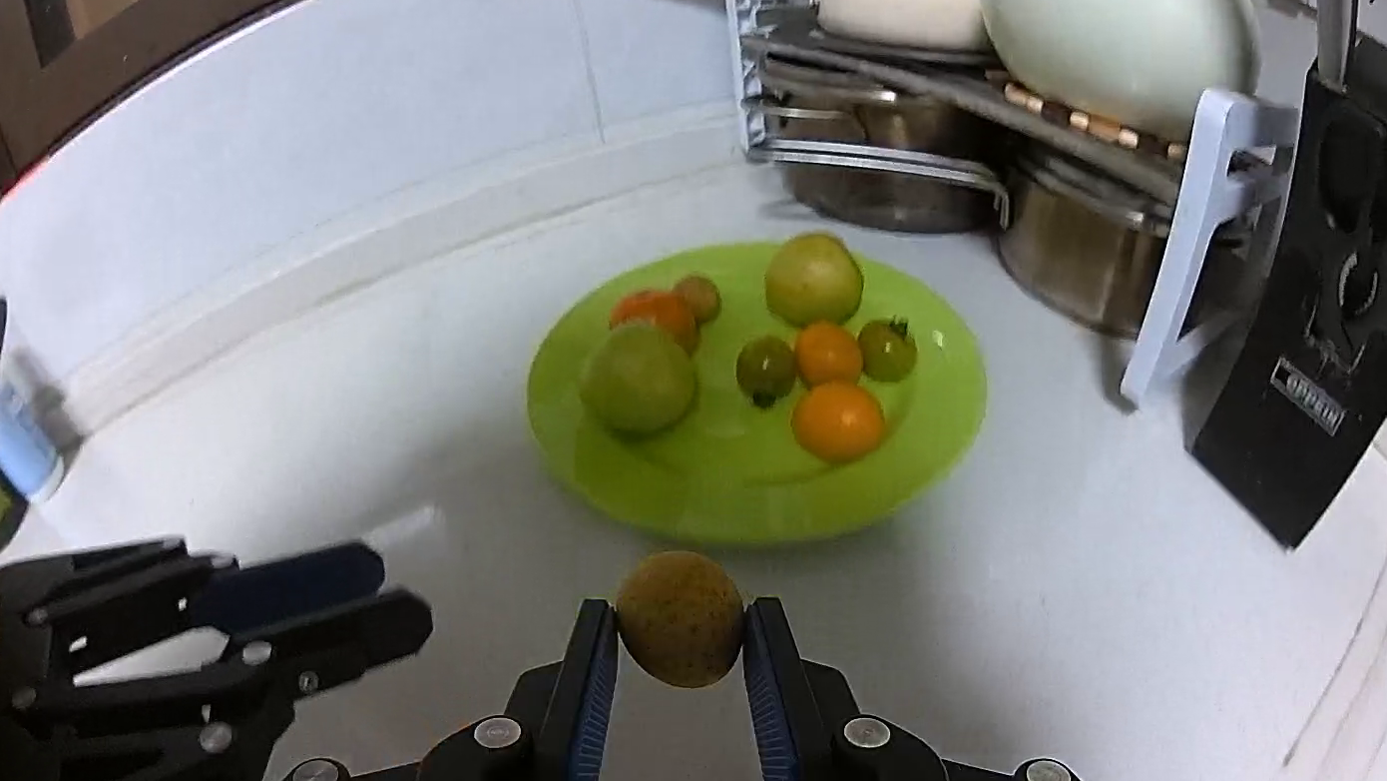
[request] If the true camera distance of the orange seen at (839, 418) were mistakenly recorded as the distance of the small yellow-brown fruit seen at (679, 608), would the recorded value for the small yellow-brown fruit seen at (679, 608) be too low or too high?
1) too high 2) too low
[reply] 1)
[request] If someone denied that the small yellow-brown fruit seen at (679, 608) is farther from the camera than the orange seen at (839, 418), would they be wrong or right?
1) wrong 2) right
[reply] 2)
